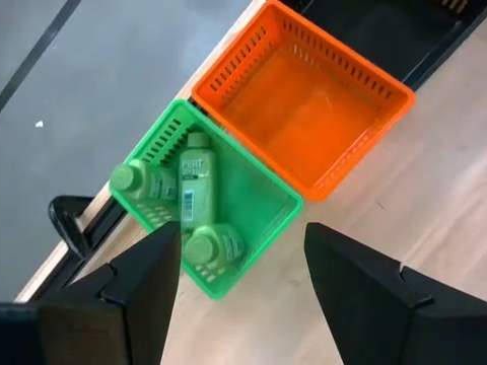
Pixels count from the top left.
[INFO] fingertip-to-green bottle at <215, 247> distance: 14 centimetres
[INFO] fingertip distance (the green bin at <260, 203>): 22 centimetres
[INFO] end-effector offset to the orange bin at <298, 96>: right: 7 centimetres; up: 3 centimetres; forward: 24 centimetres
